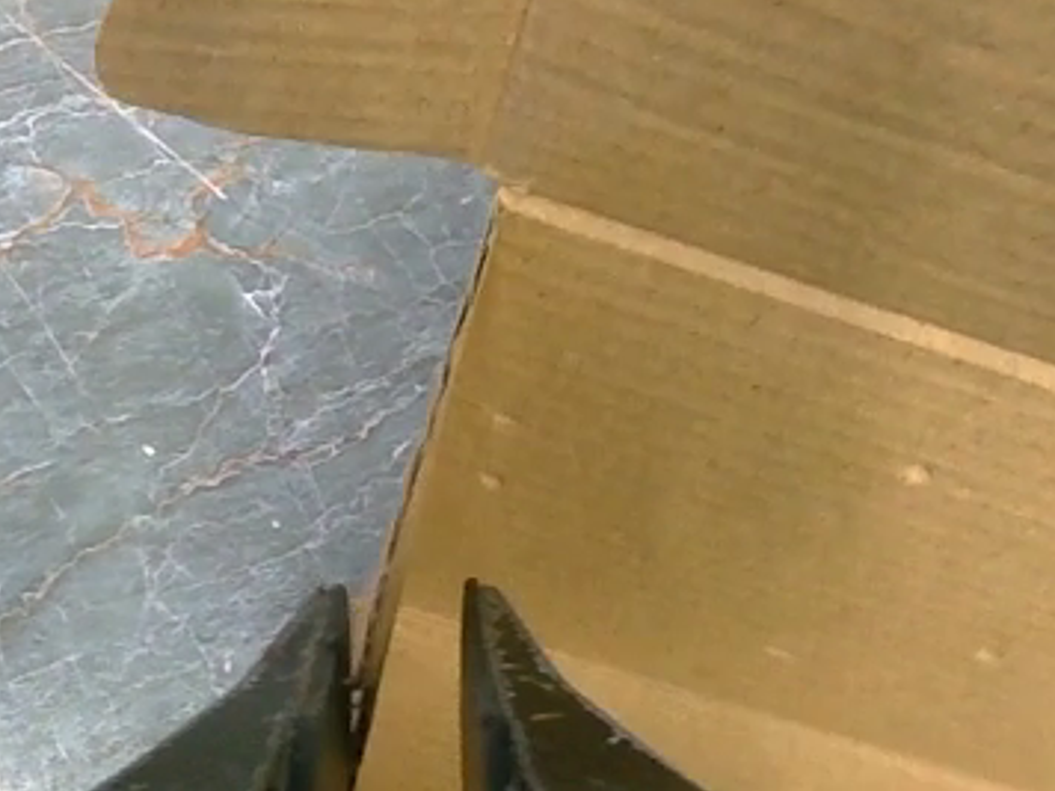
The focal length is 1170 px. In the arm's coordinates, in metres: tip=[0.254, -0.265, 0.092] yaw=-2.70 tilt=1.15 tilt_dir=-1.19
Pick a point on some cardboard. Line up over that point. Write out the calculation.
Cardboard: at (893, 419)
Spot straight below the gripper: (354, 687)
Error right in the image ~ 0.055 m
Error up in the image ~ 0.022 m
Image right, in the arm's axes = (cos(yaw), sin(yaw)) = (cos(-2.70), sin(-2.70)) = (-0.904, -0.427)
Image up, in the arm's axes = (-sin(yaw), cos(yaw)) = (0.427, -0.904)
Move = error right * image right + error up * image up = 0.055 * (-0.904, -0.427) + 0.022 * (0.427, -0.904) = (-0.040, -0.043) m
Target = tip + move = (0.254, -0.265) + (-0.040, -0.043) = (0.214, -0.308) m
Distance to move = sqrt((-0.040)**2 + (-0.043)**2) = 0.059 m
Lined up before the move (within 0.02 m)? 0.059 >= 0.02, so no
